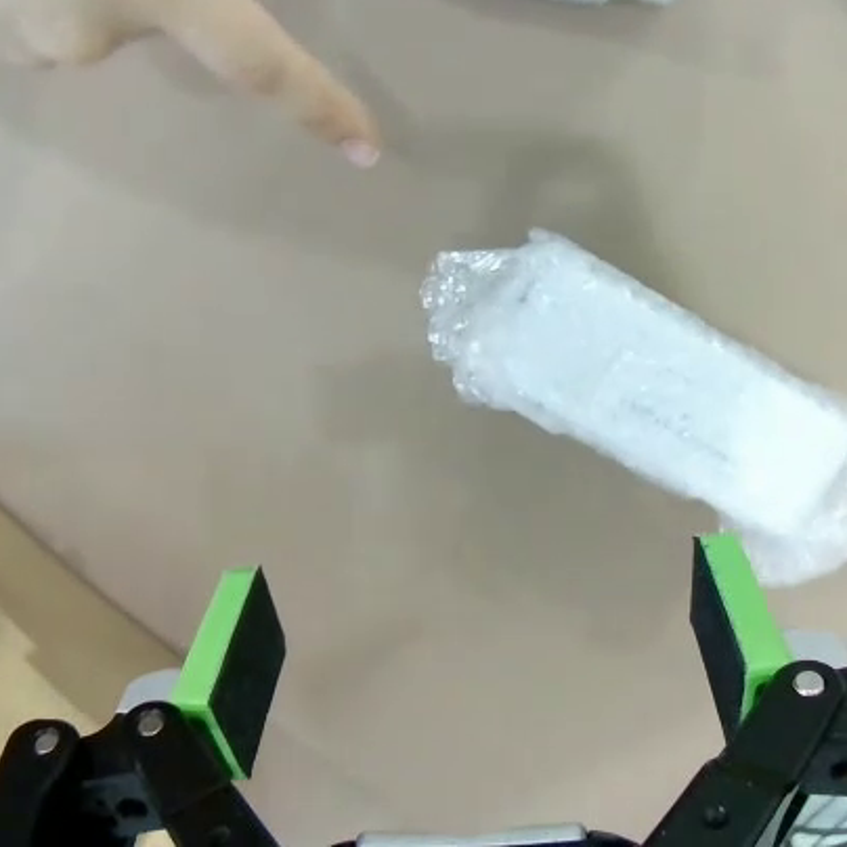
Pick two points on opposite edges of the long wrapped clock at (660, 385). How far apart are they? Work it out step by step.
Physical size: about 5.7 cm
Opposite edges: (615, 460), (702, 319)
Apparent size = sqrt((702 - 615)^2 + (460 - 319)^2) = 166 px
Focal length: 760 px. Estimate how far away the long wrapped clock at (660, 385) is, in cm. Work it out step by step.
Depth = focal length * physical size / apparent size = 760 * 5.7 / 166 = 26.1 cm
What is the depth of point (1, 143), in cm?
33.9
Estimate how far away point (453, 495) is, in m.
0.344
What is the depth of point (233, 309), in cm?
34.0
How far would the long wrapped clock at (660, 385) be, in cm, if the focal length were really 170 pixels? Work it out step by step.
Depth = focal length * physical size / apparent size = 170 * 5.7 / 166 = 5.8 cm
